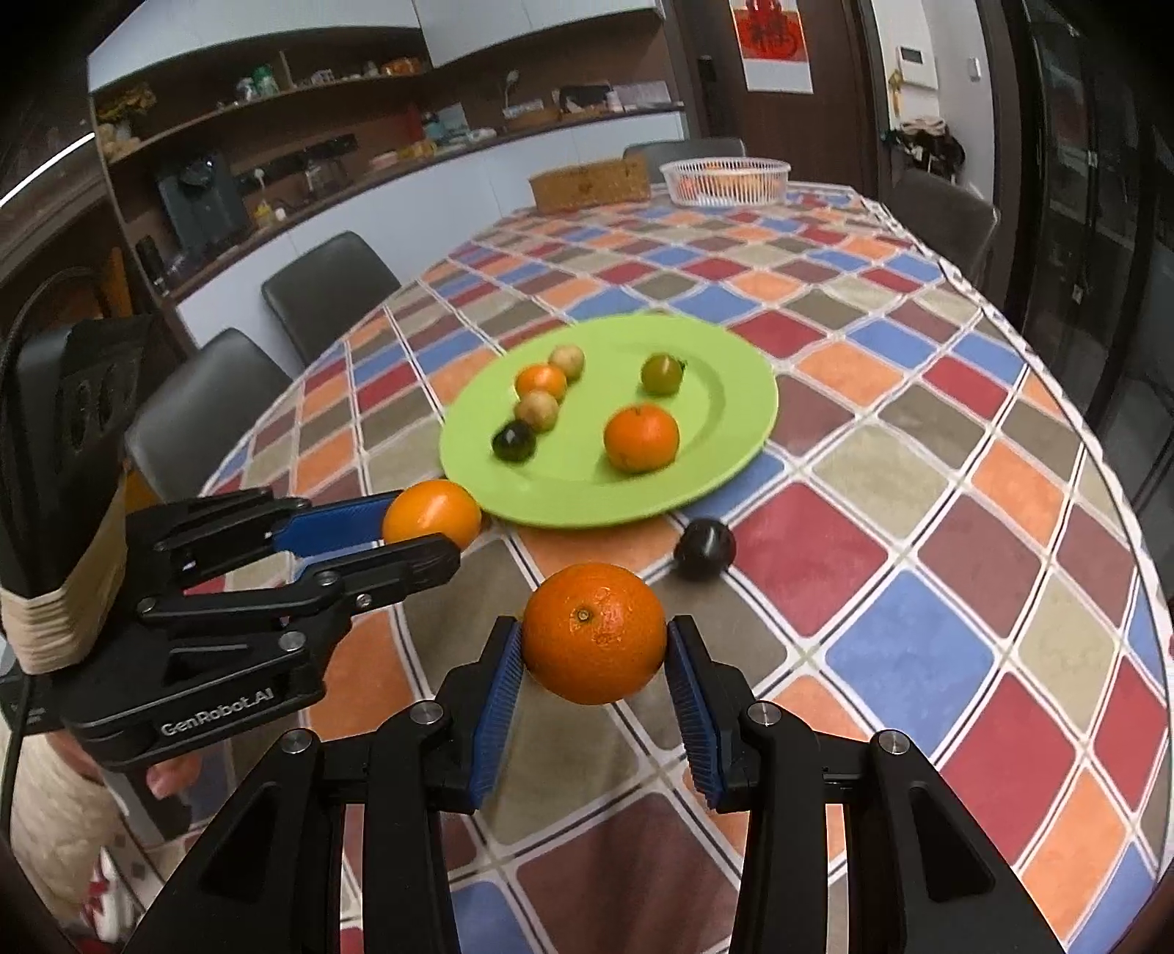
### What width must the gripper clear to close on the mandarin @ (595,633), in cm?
Around 3.7 centimetres

